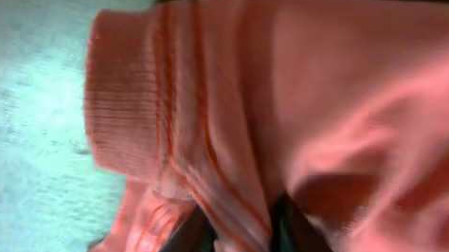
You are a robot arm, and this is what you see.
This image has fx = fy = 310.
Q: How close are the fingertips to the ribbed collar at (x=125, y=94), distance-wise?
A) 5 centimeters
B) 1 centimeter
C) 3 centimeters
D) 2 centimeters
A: A
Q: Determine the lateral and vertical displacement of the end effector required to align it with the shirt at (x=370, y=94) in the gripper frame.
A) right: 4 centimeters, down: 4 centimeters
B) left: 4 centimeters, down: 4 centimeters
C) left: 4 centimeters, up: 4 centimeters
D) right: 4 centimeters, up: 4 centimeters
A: D
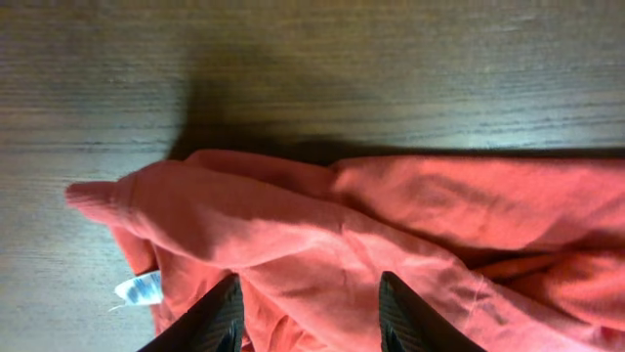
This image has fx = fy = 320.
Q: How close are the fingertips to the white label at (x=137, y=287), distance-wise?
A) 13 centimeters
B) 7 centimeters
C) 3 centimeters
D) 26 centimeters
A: A
